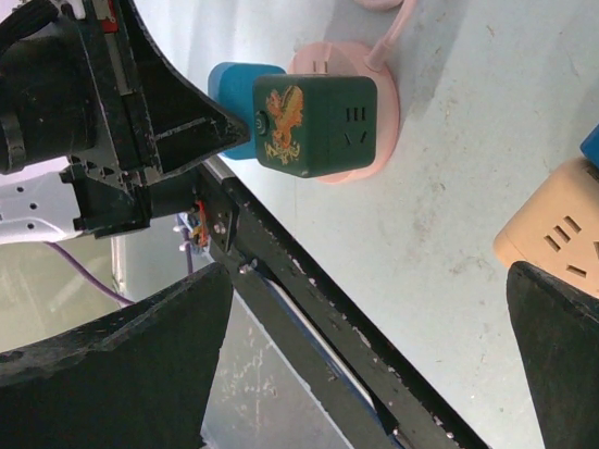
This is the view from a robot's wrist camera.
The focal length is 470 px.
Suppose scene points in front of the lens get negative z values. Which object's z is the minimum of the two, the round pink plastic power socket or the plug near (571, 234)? the round pink plastic power socket
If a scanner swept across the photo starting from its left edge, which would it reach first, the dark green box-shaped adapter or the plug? the dark green box-shaped adapter
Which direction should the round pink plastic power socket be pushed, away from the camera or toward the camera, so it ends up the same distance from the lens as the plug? toward the camera
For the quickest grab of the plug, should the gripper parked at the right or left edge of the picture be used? right
